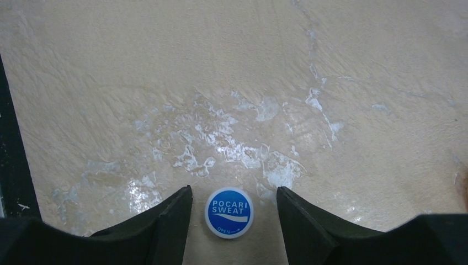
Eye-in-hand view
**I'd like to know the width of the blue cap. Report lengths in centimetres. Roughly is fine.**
Around 3 cm

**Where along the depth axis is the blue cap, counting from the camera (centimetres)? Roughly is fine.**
Around 14 cm

